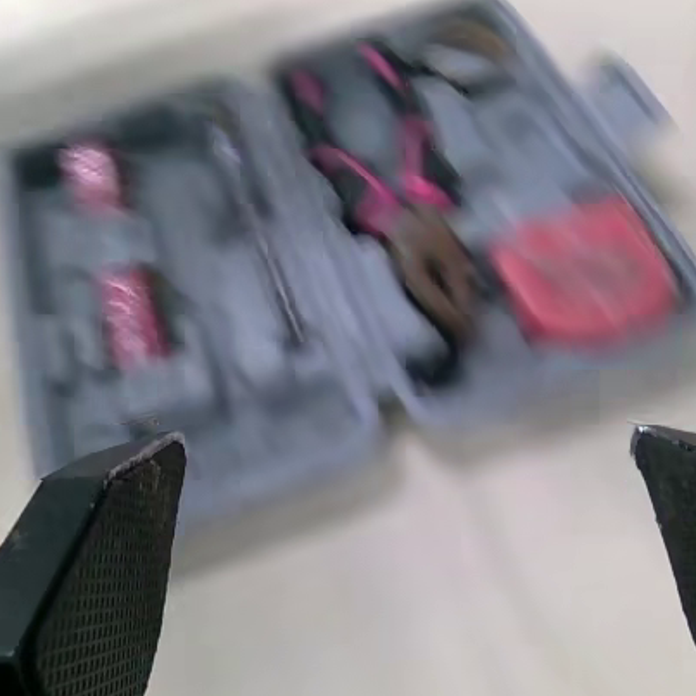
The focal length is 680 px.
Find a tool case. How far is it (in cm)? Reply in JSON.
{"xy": [275, 418], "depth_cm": 23.9}
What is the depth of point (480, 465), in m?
0.234
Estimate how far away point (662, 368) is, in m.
0.236
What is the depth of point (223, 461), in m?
0.234
